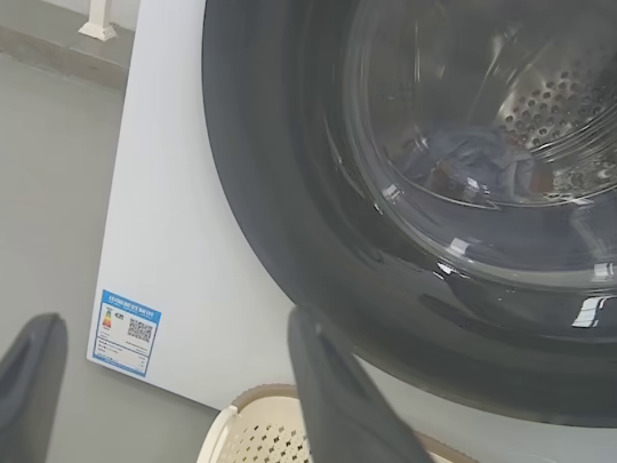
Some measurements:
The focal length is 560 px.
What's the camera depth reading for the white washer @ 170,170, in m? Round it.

0.48

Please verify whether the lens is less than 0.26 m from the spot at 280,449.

No.

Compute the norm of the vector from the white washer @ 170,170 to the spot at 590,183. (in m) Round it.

0.34

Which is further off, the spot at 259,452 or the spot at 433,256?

spot at 259,452

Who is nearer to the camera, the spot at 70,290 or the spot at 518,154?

spot at 518,154

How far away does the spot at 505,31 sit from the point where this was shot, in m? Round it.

0.43

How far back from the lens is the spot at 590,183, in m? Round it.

0.48

